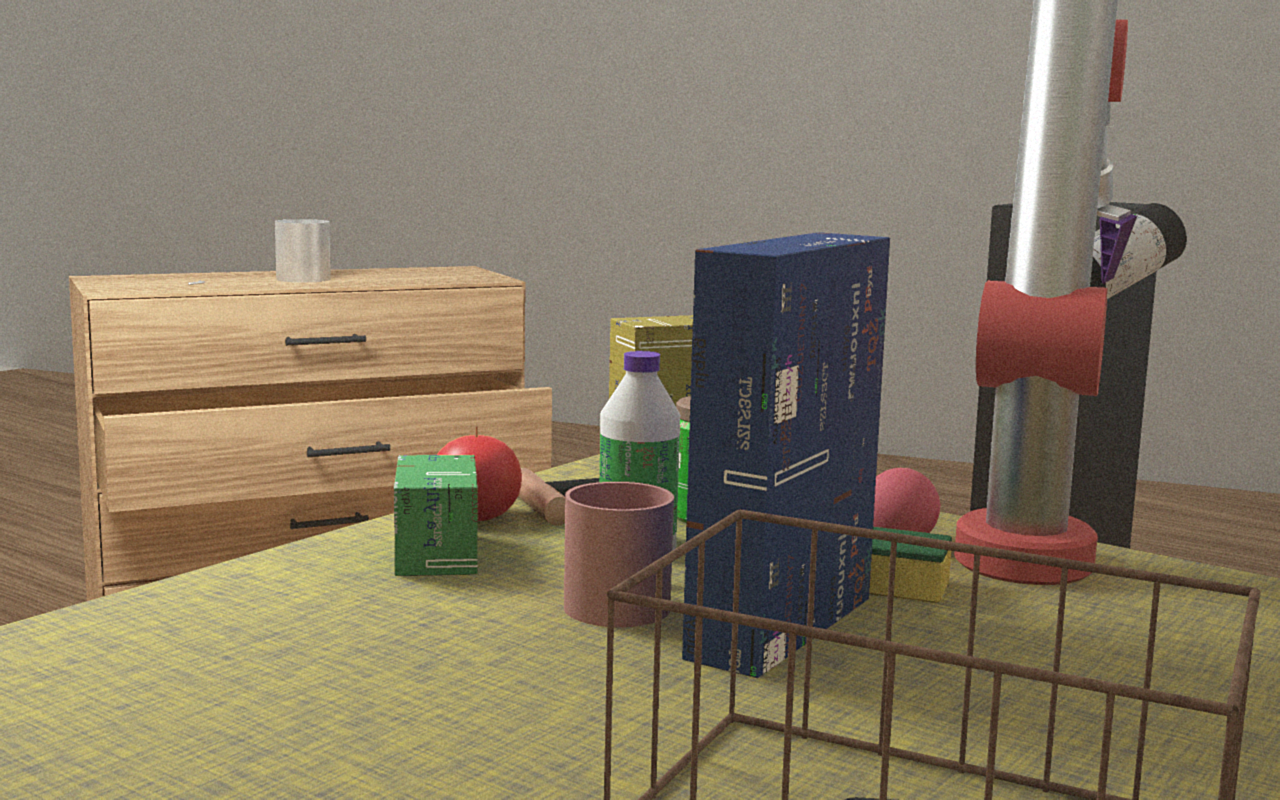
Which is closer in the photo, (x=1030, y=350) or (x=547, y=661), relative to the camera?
(x=547, y=661)

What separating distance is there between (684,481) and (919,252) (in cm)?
324.0

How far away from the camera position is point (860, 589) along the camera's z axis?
107.9cm

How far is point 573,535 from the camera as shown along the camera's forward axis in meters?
1.030

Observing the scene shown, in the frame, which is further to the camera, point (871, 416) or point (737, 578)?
point (871, 416)

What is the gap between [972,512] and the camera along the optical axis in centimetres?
122.1

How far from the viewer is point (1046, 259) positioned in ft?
3.708

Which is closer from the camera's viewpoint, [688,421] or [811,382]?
[811,382]

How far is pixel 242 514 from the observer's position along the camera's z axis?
7.491ft

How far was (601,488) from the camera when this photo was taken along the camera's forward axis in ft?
3.550

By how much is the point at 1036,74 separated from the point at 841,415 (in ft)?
1.185

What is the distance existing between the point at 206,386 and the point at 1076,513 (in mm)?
1556

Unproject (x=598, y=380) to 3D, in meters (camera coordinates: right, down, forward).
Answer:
(-0.140, -0.066, 4.798)

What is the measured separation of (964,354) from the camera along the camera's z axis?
4379mm

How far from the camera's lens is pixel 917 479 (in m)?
1.221

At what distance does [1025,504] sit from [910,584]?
13.1cm

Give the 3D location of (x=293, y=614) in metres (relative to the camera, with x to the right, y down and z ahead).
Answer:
(-0.252, 0.156, 1.036)

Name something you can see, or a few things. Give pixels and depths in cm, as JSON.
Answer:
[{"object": "box", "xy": [435, 515], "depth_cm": 112.0}, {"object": "ball", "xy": [905, 501], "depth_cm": 120.9}]
